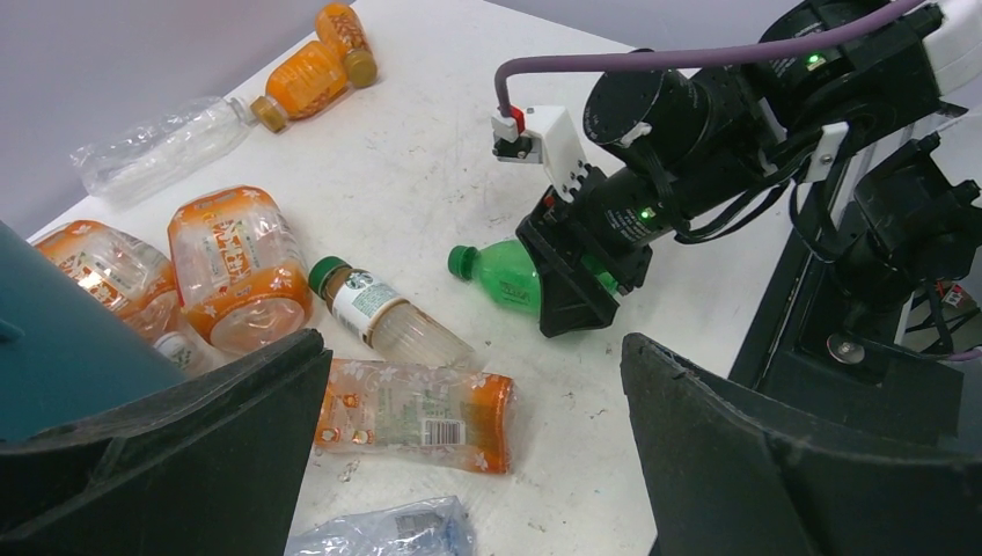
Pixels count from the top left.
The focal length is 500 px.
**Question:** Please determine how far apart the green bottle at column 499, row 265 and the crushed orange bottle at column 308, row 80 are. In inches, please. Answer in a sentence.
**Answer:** The green bottle at column 499, row 265 and the crushed orange bottle at column 308, row 80 sit about 14.2 inches from each other.

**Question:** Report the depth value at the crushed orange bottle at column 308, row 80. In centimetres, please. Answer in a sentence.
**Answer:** The camera sees the crushed orange bottle at column 308, row 80 at a depth of 60.5 centimetres.

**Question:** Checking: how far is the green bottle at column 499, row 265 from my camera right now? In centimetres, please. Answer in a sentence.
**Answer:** From where the picture was taken, the green bottle at column 499, row 265 is about 44.9 centimetres away.

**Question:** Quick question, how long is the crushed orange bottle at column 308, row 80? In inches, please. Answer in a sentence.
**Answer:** The true length of the crushed orange bottle at column 308, row 80, not its pixel size, is 4.7 inches.

